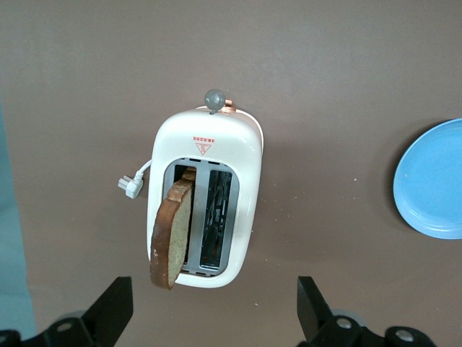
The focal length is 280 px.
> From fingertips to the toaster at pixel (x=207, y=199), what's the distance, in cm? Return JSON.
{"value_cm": 17.5}
